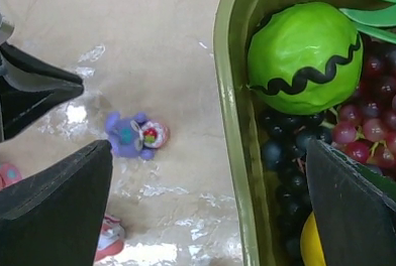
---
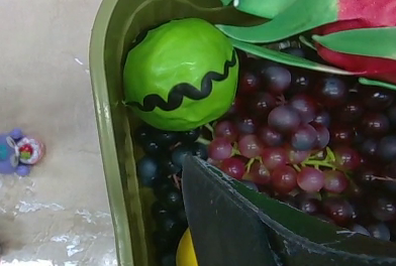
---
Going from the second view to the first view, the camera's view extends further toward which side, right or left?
left

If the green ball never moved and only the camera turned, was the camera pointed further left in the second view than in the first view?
no

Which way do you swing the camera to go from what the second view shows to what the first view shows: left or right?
left

